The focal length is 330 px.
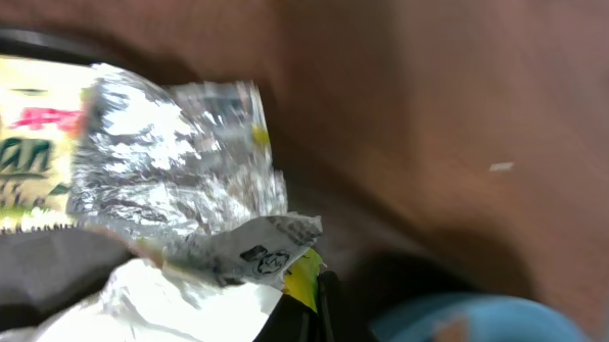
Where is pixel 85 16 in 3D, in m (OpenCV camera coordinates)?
(-0.087, -0.061, 0.133)

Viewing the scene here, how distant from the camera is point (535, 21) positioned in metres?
0.222

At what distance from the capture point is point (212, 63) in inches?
5.93

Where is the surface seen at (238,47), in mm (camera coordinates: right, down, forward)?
(-31, -58, 155)

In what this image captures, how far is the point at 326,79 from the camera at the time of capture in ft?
0.561

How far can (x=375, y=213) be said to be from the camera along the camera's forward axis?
184 millimetres

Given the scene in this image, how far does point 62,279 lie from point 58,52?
88 mm

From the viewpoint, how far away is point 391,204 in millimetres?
188

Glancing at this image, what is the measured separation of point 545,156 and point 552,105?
37mm

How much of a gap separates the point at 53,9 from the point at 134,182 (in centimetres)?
7.5

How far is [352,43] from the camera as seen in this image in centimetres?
17.5

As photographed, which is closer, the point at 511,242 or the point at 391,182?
the point at 391,182

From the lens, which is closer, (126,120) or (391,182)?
(126,120)

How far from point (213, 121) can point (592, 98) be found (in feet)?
0.929

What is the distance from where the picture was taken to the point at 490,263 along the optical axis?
0.219m

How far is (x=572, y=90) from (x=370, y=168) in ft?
0.597

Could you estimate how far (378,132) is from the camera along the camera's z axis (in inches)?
7.21

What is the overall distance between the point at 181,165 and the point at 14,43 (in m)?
0.072

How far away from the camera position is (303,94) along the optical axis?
0.548 ft

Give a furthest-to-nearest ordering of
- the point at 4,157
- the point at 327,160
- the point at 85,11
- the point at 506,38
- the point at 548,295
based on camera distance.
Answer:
the point at 548,295
the point at 506,38
the point at 327,160
the point at 85,11
the point at 4,157

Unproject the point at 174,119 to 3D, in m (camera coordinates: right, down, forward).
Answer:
(-0.051, -0.020, 0.130)

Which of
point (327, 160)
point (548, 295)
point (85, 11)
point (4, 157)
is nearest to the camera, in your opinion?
point (4, 157)
